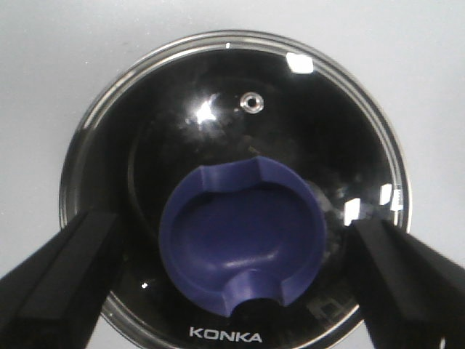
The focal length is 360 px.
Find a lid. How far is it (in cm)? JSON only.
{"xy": [215, 98], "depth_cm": 18.6}
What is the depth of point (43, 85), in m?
0.253
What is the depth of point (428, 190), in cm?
27.2
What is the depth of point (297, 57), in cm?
16.9
